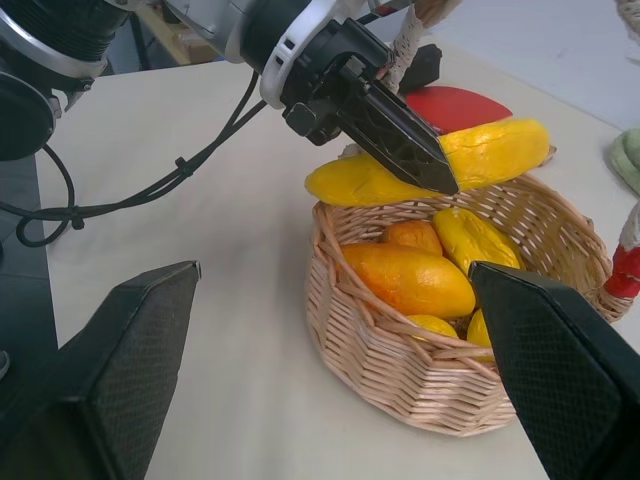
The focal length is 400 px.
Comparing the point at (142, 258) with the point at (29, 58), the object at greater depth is the point at (142, 258).
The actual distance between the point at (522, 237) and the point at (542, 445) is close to 11.8 inches.
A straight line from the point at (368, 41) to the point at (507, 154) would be 3.6 inches long.
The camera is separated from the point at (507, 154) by 7.9 inches.
